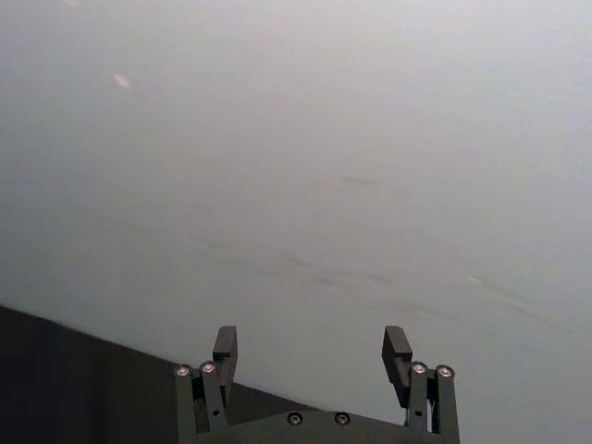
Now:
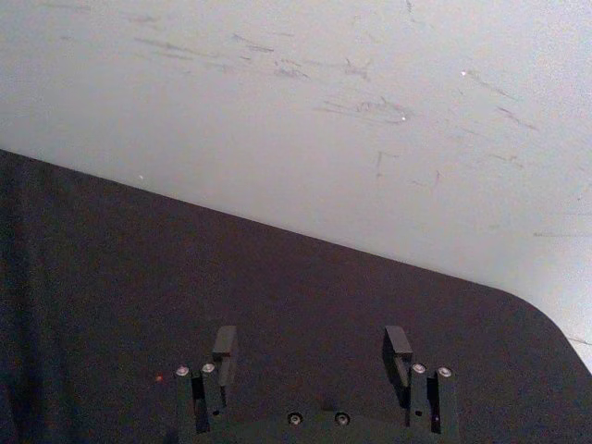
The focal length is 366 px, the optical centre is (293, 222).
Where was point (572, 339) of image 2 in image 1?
out of view
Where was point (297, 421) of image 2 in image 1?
on the gripper
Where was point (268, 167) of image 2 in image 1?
[313, 355]
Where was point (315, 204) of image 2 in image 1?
[357, 388]
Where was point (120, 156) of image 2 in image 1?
[188, 343]
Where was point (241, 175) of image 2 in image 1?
[289, 361]
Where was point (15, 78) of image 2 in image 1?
[115, 283]
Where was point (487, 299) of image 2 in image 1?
out of view
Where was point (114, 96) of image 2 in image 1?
[187, 297]
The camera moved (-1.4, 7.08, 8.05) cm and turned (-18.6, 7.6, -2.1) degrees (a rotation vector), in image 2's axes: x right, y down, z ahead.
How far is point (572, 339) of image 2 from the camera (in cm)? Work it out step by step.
In image 1: out of view, so can't triangulate
Depth by eye ≈ 43.5 cm
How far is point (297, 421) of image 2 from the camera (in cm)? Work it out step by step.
In image 1: it moves with the camera, so can't triangulate
Depth by eye ≈ 10.1 cm
